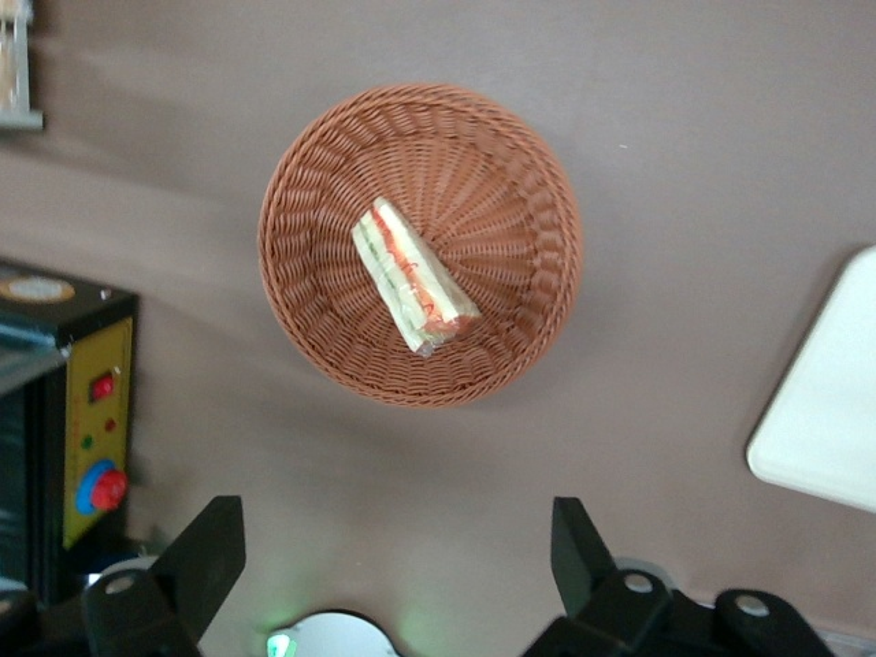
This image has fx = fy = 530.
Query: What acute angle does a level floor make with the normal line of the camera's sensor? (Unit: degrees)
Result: 72°
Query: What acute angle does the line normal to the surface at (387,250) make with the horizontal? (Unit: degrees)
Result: 45°
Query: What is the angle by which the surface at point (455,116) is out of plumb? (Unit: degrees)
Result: 27°
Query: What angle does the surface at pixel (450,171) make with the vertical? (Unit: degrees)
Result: 86°
